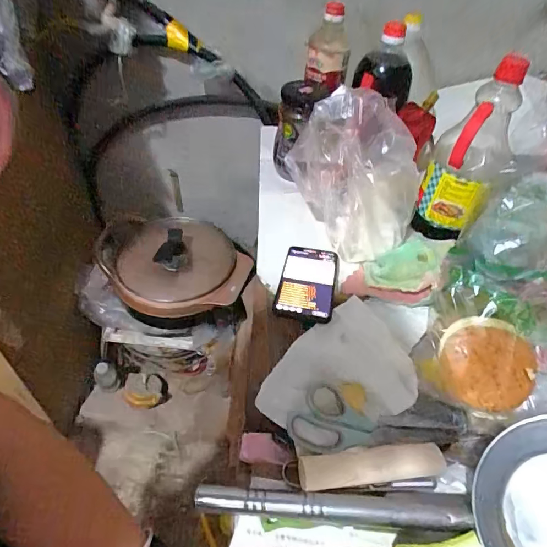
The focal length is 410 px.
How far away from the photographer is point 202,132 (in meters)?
1.059

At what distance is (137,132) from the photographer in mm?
1122

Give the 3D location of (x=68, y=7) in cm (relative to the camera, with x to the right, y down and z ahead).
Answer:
(-42.2, -54.7, 84.4)

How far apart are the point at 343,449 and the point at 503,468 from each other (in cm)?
16.8

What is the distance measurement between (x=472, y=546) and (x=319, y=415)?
0.171 m

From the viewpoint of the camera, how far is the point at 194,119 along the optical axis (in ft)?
3.379

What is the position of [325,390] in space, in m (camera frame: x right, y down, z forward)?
(0.057, 0.127, 0.447)

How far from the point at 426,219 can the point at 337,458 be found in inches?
14.97

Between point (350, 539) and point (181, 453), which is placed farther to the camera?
point (181, 453)

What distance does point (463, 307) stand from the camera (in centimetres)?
45.5

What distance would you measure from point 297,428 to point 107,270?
29.15 inches

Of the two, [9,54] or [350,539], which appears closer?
[350,539]

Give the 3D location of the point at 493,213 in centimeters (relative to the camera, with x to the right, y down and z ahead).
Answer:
(21.9, -6.0, 40.8)

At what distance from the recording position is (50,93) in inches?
41.84

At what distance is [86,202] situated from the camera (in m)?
1.107

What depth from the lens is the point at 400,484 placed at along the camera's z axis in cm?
43.2

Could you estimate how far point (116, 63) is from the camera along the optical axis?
0.902m

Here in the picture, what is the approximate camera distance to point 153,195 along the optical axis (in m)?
1.248

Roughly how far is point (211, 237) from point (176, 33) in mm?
470

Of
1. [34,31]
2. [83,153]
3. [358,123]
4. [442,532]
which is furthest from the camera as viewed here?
[83,153]

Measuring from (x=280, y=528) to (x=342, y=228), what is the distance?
351 millimetres

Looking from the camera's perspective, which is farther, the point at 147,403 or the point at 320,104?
the point at 147,403

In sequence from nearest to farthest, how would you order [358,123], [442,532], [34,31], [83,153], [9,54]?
1. [442,532]
2. [358,123]
3. [9,54]
4. [34,31]
5. [83,153]
